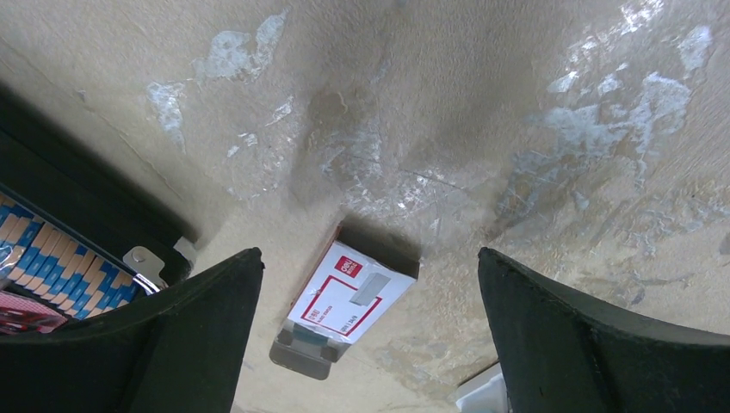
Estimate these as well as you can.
[request] What's the z-distance of point x=467, y=348 from the camera? In mm, please. Number only.
[reply] 204
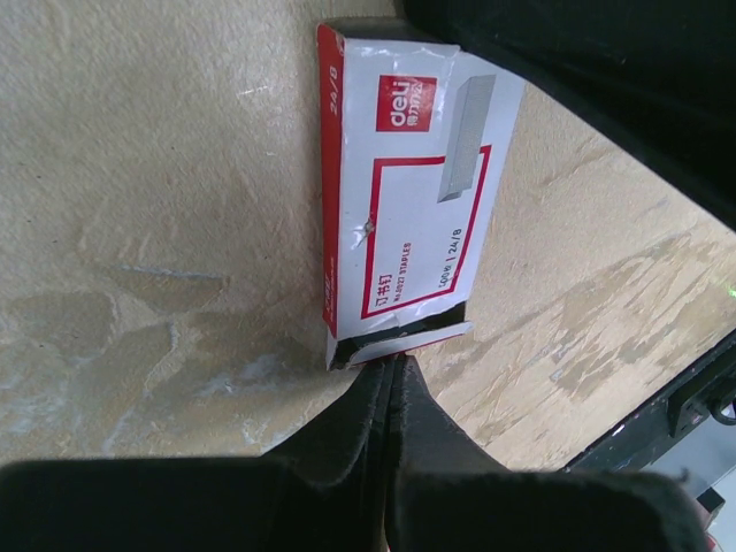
[request] What's the z-distance of point x=202, y=171 from the camera? In mm, please. Number only.
[reply] 93
